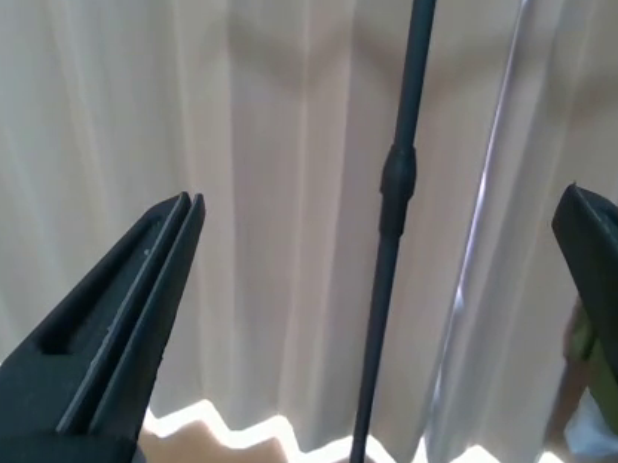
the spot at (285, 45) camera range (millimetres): 650
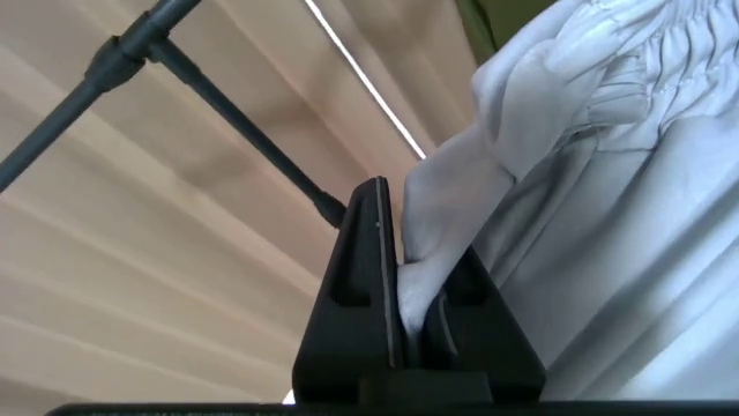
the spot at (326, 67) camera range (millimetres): 620
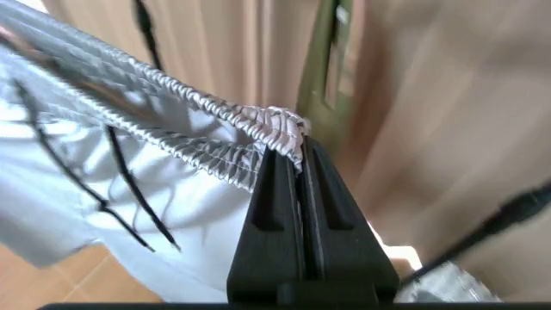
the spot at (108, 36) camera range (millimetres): 1068
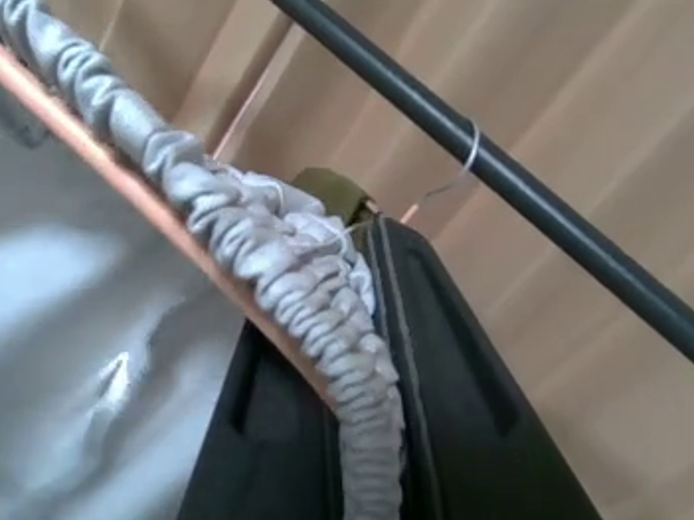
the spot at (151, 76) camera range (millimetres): 735
